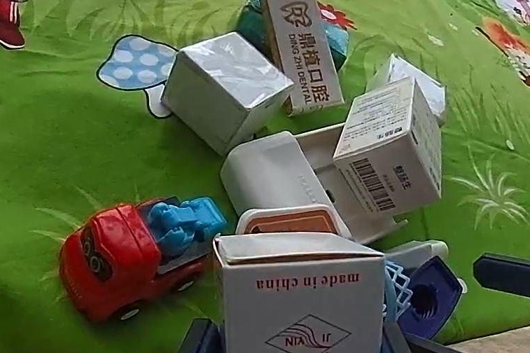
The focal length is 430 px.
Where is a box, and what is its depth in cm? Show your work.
Pixel: (302, 296)
Opposite edges: (224, 326), (382, 314)
Span in pixels = sqrt((382 - 224)**2 + (326 - 314)**2) = 158 px
Real span ~ 3.8 cm
Distance from the camera = focal length * real span / span in pixels = 430 * 3.8 / 158 = 10.3 cm
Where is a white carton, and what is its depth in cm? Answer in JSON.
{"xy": [388, 154], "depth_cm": 18.6}
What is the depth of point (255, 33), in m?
0.240
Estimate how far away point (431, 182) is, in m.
0.191
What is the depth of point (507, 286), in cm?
19.5
